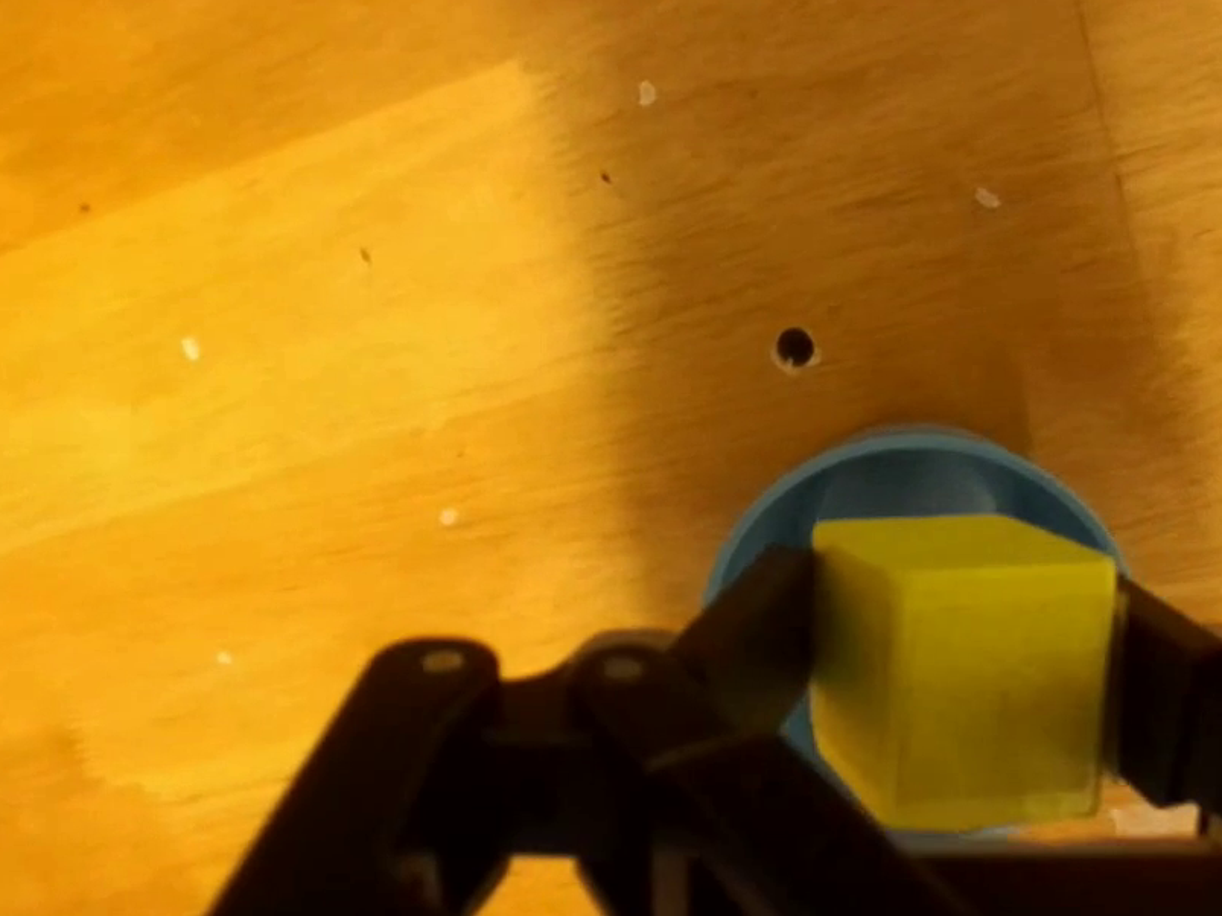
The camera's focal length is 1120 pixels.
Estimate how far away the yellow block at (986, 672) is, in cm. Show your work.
True span ≈ 4.0 cm
Edges: (816, 670), (1105, 675)
Span in the image = √((1105 − 816)² + (675 − 670)²) = 289 px
Distance = focal length × true span / span in the image = 1120 × 4.0 / 289 = 15.5 cm
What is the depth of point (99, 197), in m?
0.30
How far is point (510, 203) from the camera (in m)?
0.28
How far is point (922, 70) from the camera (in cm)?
25.6
